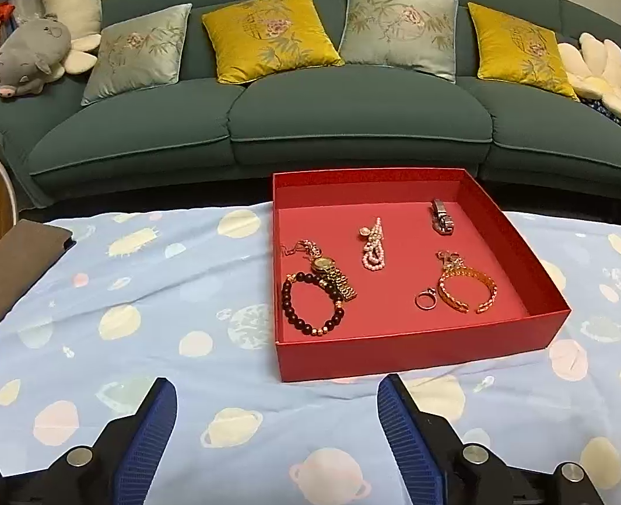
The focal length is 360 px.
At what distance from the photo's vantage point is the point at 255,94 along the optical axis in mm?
948

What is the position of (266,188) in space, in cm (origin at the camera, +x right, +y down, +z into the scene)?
(-15.0, -22.1, 123.4)

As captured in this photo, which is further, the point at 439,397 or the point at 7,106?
the point at 7,106

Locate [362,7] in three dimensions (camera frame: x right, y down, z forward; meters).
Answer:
(0.210, -0.900, 1.095)

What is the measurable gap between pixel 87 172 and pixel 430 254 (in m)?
0.992

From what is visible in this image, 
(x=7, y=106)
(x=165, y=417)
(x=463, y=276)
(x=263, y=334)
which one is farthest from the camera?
(x=7, y=106)

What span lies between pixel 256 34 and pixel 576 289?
3.865 ft

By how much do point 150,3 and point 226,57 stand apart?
60.1 centimetres

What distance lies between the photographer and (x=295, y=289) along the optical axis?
33.1 cm

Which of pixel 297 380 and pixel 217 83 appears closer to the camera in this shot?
pixel 297 380

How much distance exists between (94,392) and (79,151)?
925 mm

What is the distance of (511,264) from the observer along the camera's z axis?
0.330 m

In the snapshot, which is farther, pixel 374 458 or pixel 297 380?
pixel 297 380

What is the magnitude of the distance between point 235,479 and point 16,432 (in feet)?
0.671

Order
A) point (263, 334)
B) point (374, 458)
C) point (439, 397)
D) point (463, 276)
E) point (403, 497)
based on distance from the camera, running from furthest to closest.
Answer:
point (463, 276), point (263, 334), point (439, 397), point (374, 458), point (403, 497)

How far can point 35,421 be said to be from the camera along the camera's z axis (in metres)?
0.215

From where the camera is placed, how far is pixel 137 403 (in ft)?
0.786

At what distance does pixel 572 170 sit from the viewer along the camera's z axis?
0.864 m

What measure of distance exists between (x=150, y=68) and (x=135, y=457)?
1.333 m

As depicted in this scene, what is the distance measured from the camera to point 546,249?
37.4cm

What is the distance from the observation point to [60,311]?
31.5 centimetres

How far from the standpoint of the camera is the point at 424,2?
3.412 feet

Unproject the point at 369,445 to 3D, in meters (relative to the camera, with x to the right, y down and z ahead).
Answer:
(0.042, 0.128, 0.216)
